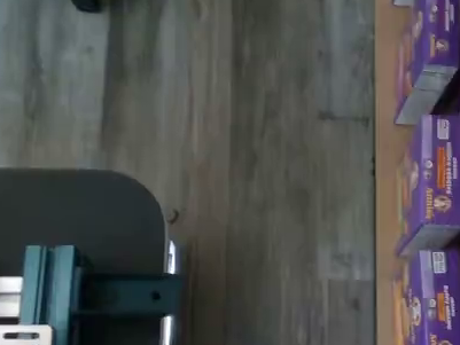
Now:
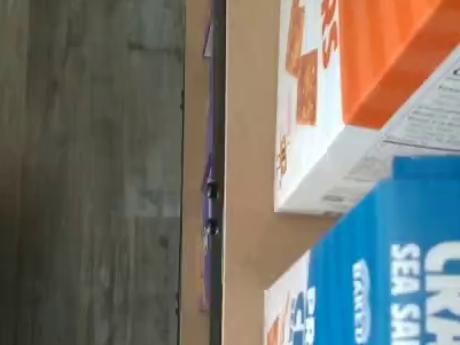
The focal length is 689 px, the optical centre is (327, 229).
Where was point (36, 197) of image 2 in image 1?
[239, 262]
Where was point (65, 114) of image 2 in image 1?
[264, 183]
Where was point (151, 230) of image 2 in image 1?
[343, 293]
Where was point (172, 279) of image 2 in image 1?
[365, 341]
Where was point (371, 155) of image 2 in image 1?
out of view
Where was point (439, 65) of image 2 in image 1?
out of view
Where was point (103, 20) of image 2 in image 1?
[296, 93]
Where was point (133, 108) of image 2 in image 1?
[324, 175]
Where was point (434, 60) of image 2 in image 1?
out of view
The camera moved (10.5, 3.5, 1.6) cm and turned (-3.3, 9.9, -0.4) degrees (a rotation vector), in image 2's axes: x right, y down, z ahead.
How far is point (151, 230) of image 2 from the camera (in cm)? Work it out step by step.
Same point in image 1: (343, 293)
Lens distortion: small
Corrected for the turn = (343, 293) rotated by (3.3, -9.9, 0.4) degrees = (223, 253)
Disparity in x = 223 - 151 = 72 px
Pixels from centre = 223 - 327 = -104 px
Depth = (focal length * move right - pixels from centre * move ahead) / disparity = (689 * 10.5 - (-104) * 1.6) / 72 = (7234.5 - (-166.4)) / 72 = 7400.9 / 72 = 102.8 cm
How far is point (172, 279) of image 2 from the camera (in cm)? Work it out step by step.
Same point in image 1: (365, 341)
Lens distortion: small
Corrected for the turn = (365, 341) rotated by (3.3, -9.9, 0.4) degrees = (245, 301)
Disparity in x = 245 - 172 = 73 px
Pixels from centre = 245 - 327 = -82 px
Depth = (focal length * move right - pixels from centre * move ahead) / disparity = (689 * 10.5 - (-82) * 1.6) / 73 = (7234.5 - (-131.2)) / 73 = 7365.7 / 73 = 100.9 cm
